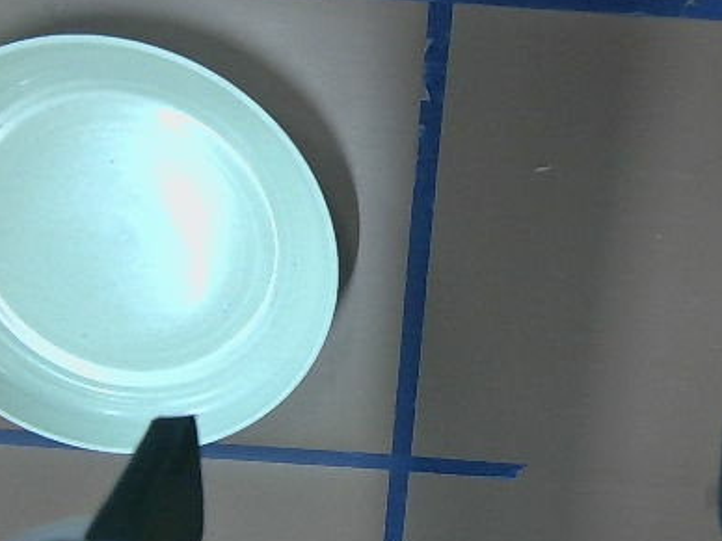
(1) In which lateral direction, left or right, does the plate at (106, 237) sit relative to the gripper?
Solution: Left.
(2) Still short of the plate after the jaws advance 40 centimeters straight ahead?
Solution: No.
